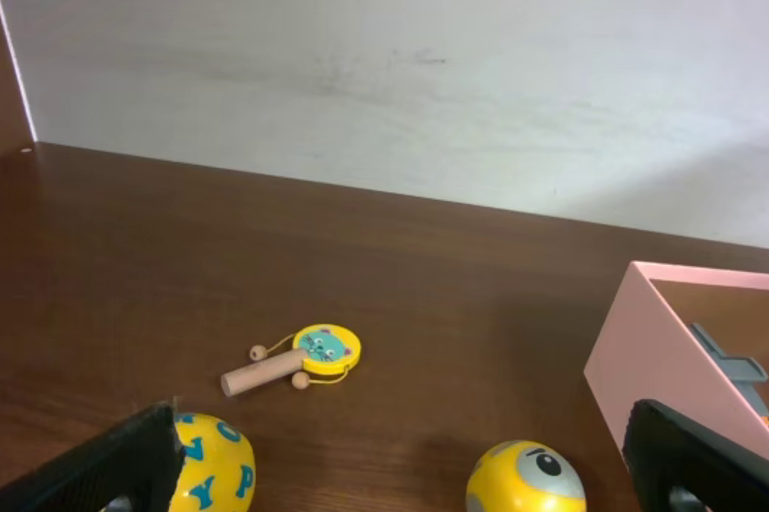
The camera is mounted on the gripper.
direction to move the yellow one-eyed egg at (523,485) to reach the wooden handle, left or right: left
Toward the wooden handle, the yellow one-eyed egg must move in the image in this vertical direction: up.
